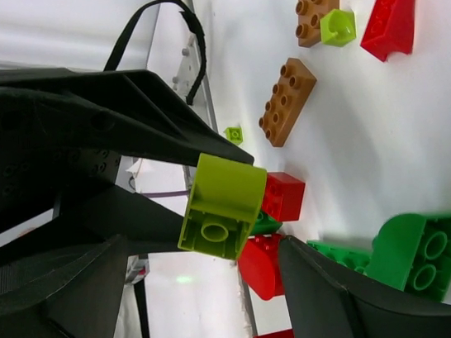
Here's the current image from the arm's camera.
how far sideways is the green brick at pixel column 223, row 207 from the tool tip
Answer:
right: 1.0 cm
Along the line the hand is pointing, how far ahead of the fingertips does the green brick at pixel column 223, row 207 lie?
Answer:
1.1 cm
